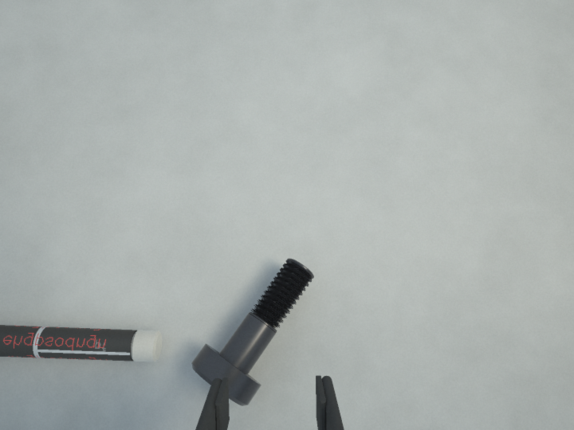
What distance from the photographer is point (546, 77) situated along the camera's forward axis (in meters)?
0.272

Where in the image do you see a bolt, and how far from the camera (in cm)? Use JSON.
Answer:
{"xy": [253, 334], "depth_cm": 19.3}

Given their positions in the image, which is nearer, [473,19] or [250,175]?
[250,175]

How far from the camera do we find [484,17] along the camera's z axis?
284 mm

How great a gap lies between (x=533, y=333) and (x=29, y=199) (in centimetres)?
26.4

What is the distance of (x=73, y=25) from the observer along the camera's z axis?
0.266 m

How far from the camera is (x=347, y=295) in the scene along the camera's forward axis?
0.733 feet

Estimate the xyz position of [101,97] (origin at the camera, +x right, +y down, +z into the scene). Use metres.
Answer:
(-0.104, -0.066, 0.252)

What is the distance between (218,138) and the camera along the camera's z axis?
0.247 metres

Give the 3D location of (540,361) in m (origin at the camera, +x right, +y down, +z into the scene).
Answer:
(0.124, 0.071, 0.218)

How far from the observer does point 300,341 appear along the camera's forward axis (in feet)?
0.707

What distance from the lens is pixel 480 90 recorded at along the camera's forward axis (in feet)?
0.875

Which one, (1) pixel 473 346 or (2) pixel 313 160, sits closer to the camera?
(1) pixel 473 346

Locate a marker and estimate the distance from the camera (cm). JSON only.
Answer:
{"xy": [80, 343], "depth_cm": 19.7}

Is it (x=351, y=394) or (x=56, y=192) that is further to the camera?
(x=56, y=192)

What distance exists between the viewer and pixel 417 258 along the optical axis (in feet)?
0.760

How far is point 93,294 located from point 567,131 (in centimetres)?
27.5

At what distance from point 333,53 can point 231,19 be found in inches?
2.60

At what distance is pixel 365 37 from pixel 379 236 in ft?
0.418
